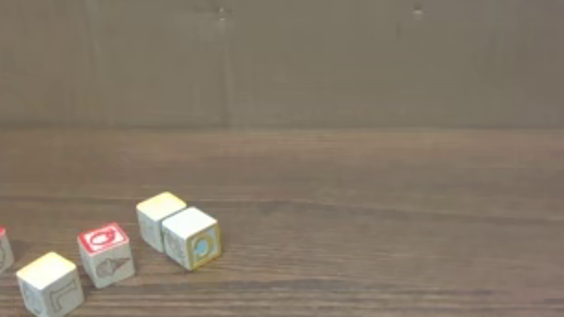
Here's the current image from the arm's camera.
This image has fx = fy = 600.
<question>Distance to the point at [382, 98] exceeds distance to the point at [199, 220] by how much?</question>
<answer>7.4in</answer>
<question>Give me the direct distance from the point at [264, 293] to the point at [382, 98].</question>
<answer>11.2in</answer>
<question>Please report the distance between the lens and the point at [231, 30].</question>
<answer>24.0in</answer>
<question>Determine whether the point at [264, 293] or the point at [378, 34] is closer to the camera.</question>
<answer>The point at [264, 293]</answer>
<question>How far would I have to move to get from the point at [446, 142] to the point at [378, 34] in a straight line?</question>
<answer>4.9in</answer>
<question>Check: the point at [446, 142] nearer than 10in to camera?</question>
<answer>No</answer>
<question>distance camera the point at [489, 159]</question>
<answer>22.1in</answer>
